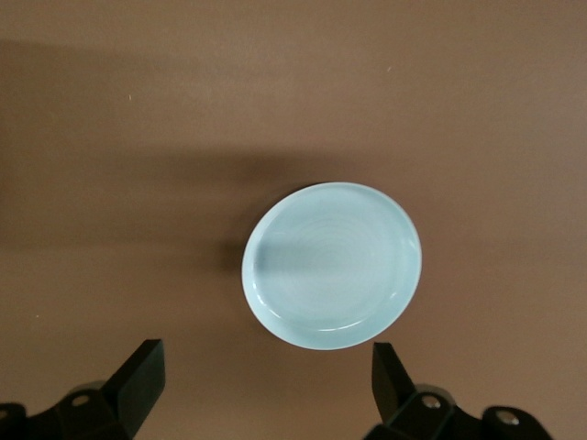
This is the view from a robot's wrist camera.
- the plate seen at (332,265) horizontal offset from tool tip: right 5.1 centimeters
- the plate seen at (332,265) z distance from camera: 37.5 centimeters
